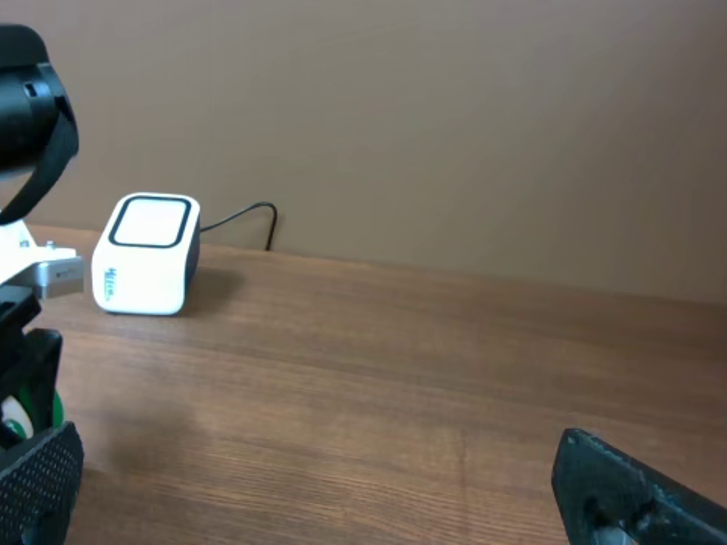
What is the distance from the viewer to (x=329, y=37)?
1.722 feet

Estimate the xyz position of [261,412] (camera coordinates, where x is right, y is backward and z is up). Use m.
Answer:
(-0.078, -0.368, -0.106)

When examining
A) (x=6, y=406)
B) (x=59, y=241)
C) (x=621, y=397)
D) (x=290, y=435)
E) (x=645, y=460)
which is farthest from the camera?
(x=59, y=241)

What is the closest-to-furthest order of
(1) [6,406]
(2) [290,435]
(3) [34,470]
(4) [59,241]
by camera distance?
(3) [34,470] < (1) [6,406] < (2) [290,435] < (4) [59,241]

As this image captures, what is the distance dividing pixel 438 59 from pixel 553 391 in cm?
35.3

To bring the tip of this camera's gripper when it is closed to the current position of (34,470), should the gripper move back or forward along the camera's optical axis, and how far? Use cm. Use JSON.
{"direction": "back", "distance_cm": 2.0}

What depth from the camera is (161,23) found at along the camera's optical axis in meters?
0.523

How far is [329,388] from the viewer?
1.327 ft

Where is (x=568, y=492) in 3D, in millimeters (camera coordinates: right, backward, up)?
(37, -93, -40)

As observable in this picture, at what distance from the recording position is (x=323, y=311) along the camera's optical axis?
517mm

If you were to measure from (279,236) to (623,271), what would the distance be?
0.429 meters

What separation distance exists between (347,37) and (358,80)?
4.6 centimetres

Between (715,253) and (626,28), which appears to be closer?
(626,28)

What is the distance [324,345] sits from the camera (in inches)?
18.06

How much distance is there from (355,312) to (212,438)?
22.1cm

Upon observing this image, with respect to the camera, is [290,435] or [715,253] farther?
[715,253]

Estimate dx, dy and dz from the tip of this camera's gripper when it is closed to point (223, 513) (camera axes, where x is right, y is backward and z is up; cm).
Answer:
(-7.5, -19.2, -11.0)

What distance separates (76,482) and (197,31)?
54.9cm

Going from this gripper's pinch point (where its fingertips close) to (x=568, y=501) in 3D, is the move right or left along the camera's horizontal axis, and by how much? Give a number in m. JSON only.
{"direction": "right", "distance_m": 0.046}

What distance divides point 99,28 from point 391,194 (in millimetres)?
386

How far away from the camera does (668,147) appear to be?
1.852 feet

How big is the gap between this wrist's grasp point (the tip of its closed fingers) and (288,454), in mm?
260

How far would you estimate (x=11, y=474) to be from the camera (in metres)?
0.069

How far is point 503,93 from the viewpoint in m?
0.545

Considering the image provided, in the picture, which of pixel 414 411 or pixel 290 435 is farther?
pixel 414 411

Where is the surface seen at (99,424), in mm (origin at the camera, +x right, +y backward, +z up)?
(-189, -333, -109)

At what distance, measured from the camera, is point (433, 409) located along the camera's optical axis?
15.70 inches
